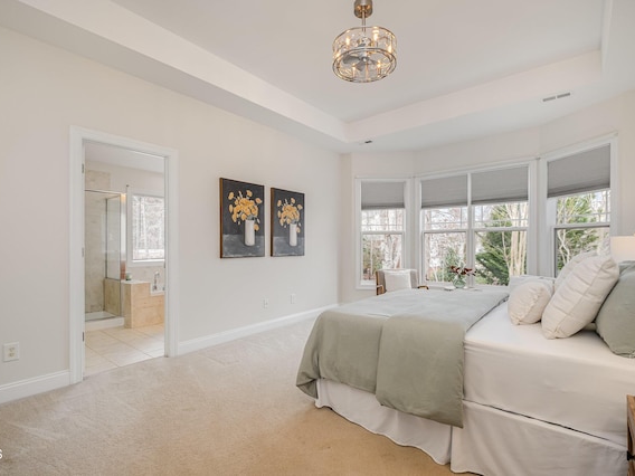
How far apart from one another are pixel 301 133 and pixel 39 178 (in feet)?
9.94

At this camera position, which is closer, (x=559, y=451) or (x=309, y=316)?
(x=559, y=451)

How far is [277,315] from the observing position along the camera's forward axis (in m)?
4.67

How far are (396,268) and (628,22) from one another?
13.2 ft

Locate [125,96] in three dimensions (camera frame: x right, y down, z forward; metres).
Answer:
(-1.81, -1.34, 3.19)

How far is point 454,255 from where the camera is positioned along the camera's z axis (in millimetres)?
5329

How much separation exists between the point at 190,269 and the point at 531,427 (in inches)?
128

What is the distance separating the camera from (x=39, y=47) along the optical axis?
269 centimetres

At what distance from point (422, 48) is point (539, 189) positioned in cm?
262

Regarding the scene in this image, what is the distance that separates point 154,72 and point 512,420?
3.79 metres

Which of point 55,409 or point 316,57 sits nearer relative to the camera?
point 55,409

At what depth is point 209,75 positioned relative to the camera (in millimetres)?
3326

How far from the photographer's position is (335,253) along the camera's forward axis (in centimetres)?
575

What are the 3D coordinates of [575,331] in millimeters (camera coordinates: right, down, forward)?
(1374, 497, 1756)

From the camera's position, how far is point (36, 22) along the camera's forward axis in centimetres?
246

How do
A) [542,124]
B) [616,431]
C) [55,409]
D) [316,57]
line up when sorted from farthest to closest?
[542,124], [316,57], [55,409], [616,431]

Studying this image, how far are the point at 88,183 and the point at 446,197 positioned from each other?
18.6ft

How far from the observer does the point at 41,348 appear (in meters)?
2.69

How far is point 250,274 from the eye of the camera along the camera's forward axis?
430cm

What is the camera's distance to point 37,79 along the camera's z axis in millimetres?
2688

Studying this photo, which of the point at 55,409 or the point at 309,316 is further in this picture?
the point at 309,316

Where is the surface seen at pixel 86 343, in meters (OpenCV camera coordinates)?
(-2.78, 1.27, 4.07)

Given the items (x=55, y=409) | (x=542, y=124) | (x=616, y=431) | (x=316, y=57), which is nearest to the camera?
(x=616, y=431)
